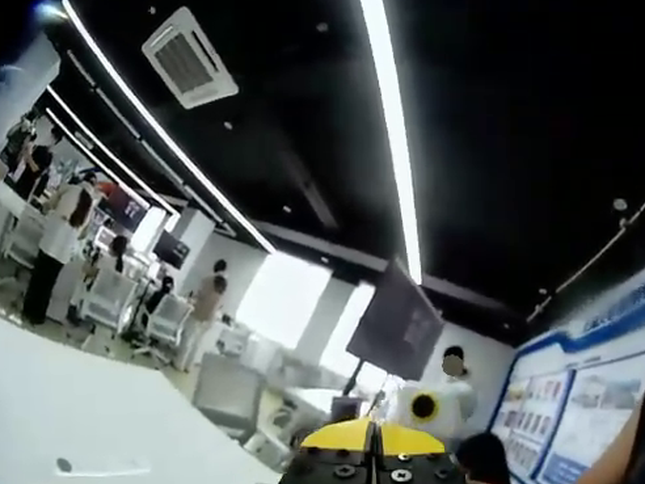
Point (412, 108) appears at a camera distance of 1709 millimeters.
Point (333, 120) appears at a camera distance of 2191 millimeters.
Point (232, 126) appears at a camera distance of 2590 millimeters.
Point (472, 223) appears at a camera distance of 2394 millimeters.
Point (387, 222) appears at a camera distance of 3291 millimeters.
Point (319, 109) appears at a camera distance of 2137 millimeters.
